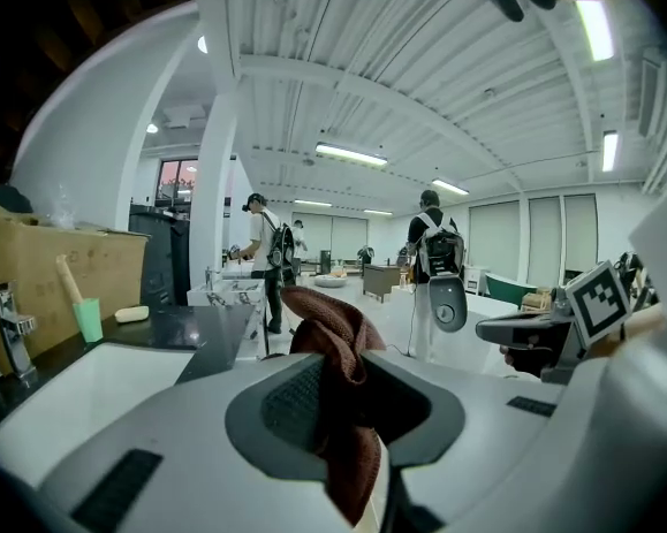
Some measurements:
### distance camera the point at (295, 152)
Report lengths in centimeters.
roughly 292.7 cm

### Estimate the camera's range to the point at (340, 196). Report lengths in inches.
roughly 199.6 in

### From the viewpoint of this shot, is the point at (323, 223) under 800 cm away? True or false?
true

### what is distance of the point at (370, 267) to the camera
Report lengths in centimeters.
roughly 391.7 cm

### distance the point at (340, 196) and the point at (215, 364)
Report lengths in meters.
roughly 5.358 m

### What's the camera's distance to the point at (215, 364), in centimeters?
roughly 26.5 cm

